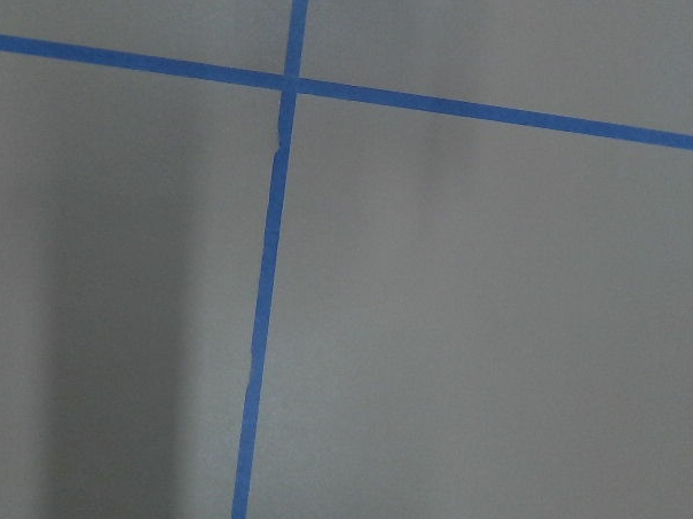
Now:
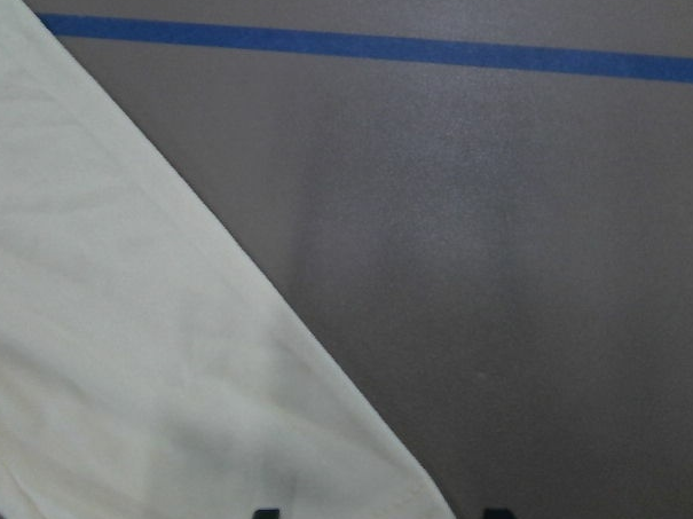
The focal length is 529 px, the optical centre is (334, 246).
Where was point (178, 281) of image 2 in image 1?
out of view
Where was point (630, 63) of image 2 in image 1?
[52, 45]
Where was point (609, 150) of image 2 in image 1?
[36, 100]
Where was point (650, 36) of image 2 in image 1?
[65, 26]
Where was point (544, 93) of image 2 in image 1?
[2, 63]
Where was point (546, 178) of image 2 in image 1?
[2, 115]
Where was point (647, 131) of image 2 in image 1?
[58, 88]
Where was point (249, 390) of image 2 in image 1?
out of view
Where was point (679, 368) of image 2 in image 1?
[61, 213]
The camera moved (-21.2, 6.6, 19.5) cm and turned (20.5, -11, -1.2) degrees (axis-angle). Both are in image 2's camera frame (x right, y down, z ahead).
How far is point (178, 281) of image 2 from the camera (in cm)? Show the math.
In image 1: out of view, so can't triangulate
Estimated depth ≈ 17.9 cm
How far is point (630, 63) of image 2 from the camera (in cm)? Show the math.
In image 1: (52, 45)
Lens distortion: small
With the camera's turn undone = (52, 45) rotated by (-20.5, 11, 1.2) degrees = (187, 247)
Parallax in x = 187 - 630 = -443 px
Pixels from centre = 187 - 334 = -147 px
Depth = (focal length · move right - pixels from centre · move ahead) / parallax = (529 · (-21.2) - (-147) · 19.5) / (-443) = (-11214.8 - (-2866.5)) / (-443) = -8348.3 / (-443) = 18.8 cm
